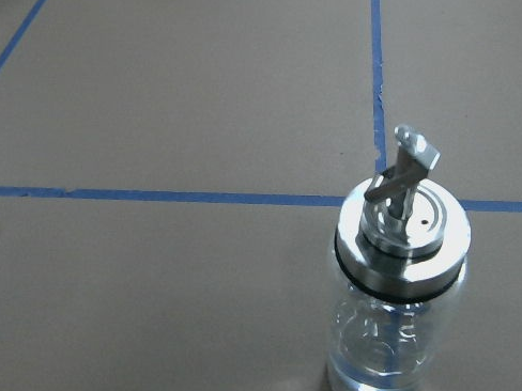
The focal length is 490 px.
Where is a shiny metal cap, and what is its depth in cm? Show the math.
Position in the image: (403, 234)
Edges: (356, 186), (462, 262)
Apparent size = sqrt((462 - 356)^2 + (262 - 186)^2) = 130 px
True size ≈ 5.0 cm
Distance = focal length * true size / apparent size = 490 * 5.0 / 130 = 18.8 cm
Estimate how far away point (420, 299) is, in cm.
18.8
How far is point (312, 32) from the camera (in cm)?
54.4
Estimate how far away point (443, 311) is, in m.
0.201
